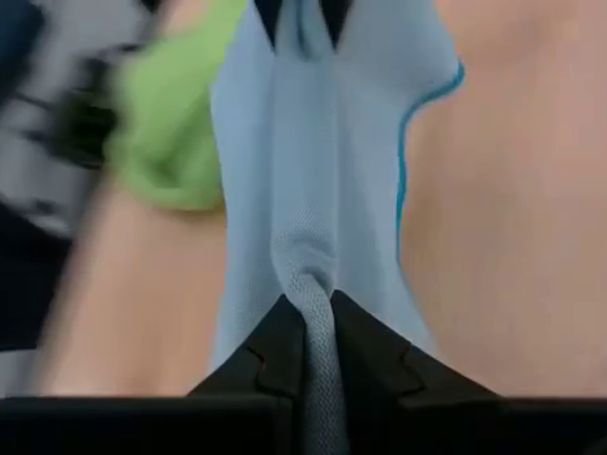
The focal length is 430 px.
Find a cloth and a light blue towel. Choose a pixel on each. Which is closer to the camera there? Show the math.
Cloth: at (163, 157), depth ≈ 24.8 cm
Light blue towel: at (294, 234), depth ≈ 10.3 cm
Compare the depths: 10.3 < 24.8
Closer: light blue towel
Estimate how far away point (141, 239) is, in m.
0.275
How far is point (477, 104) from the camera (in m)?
0.217
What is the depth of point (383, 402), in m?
0.062
